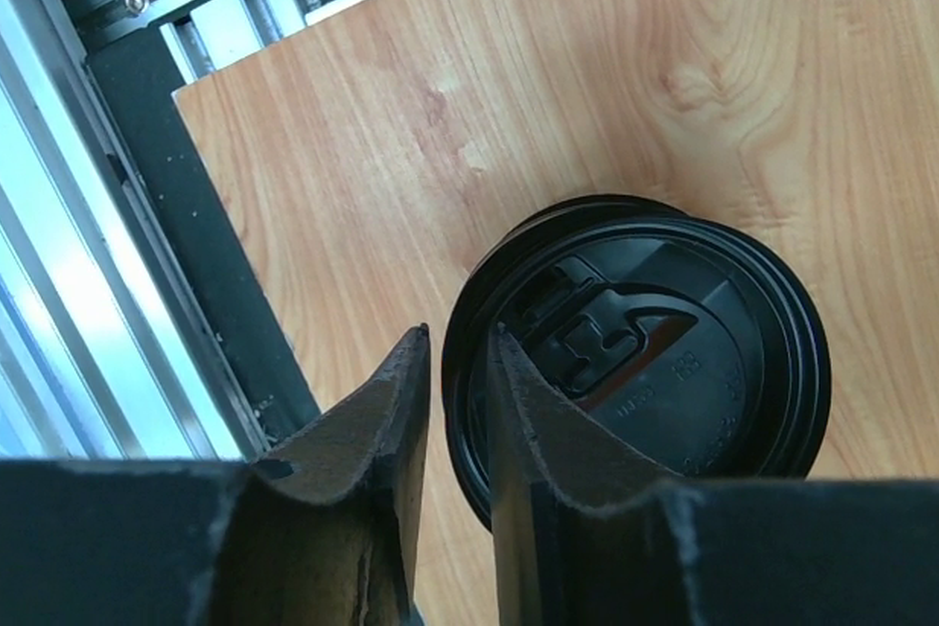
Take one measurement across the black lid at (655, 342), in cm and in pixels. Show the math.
Real span ≈ 8.9 cm
Edge pixels: (443, 375), (817, 317)
Span in the image = √((817 - 443)² + (375 - 317)²) = 378 px
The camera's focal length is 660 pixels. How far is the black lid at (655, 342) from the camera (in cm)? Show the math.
Depth = focal length · real span / span in the image = 660 · 8.9 / 378 = 15.5 cm
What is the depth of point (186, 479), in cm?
3.4
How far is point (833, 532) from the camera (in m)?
0.03
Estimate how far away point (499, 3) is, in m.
0.21
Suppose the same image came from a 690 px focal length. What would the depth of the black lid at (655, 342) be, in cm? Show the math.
Depth = focal length · real span / span in the image = 690 · 8.9 / 378 = 16.2 cm
